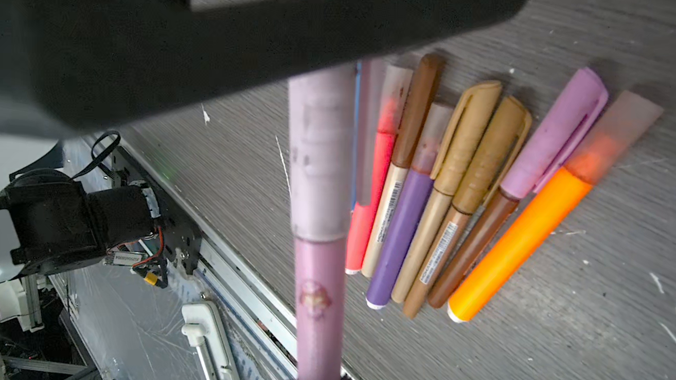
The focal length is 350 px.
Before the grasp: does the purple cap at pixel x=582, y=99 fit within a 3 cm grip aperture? yes
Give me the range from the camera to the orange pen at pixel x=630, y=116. about 13.7 cm
